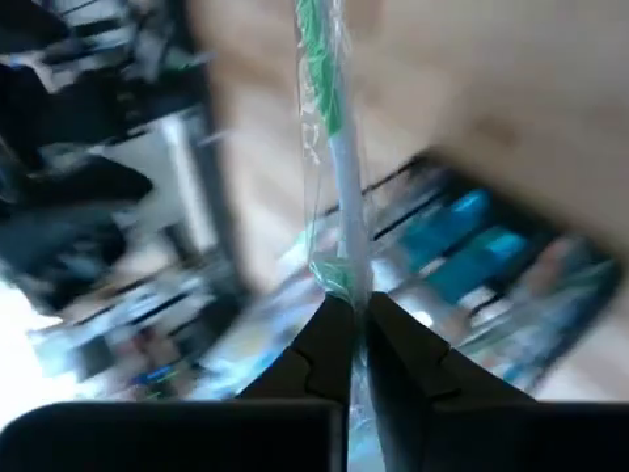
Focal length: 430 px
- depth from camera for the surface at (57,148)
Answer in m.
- 0.206m
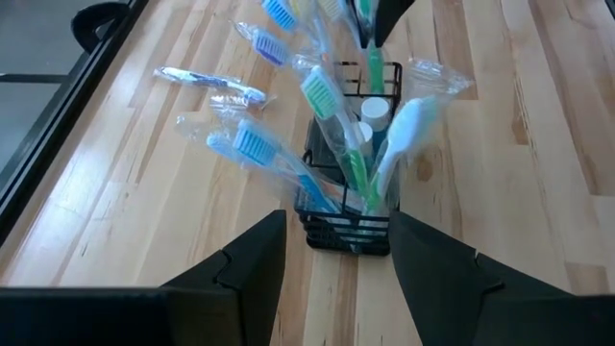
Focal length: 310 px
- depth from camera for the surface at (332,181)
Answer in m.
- 0.244m
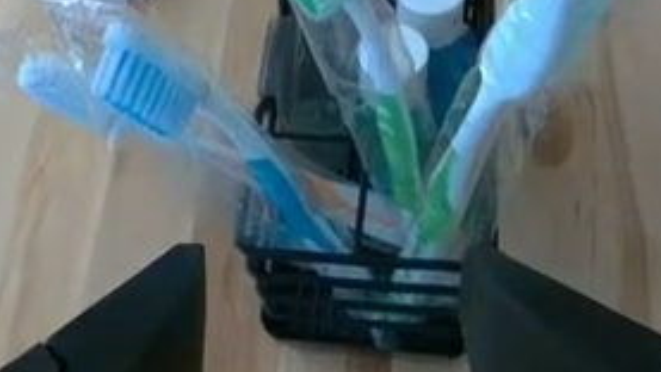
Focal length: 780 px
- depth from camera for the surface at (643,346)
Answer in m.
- 0.077m
